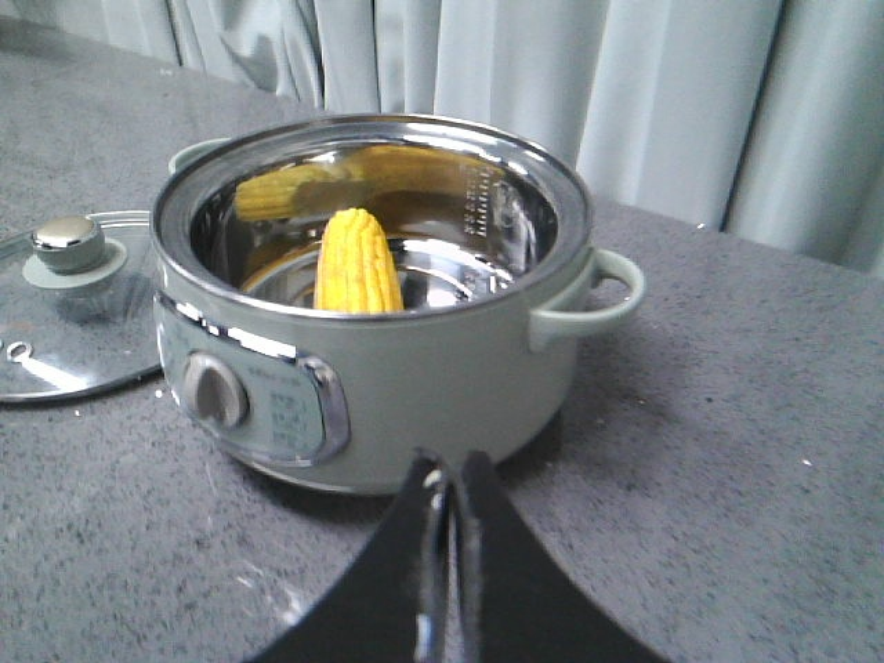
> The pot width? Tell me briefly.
Approximately 23.7 centimeters.
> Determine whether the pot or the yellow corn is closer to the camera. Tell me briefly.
the pot
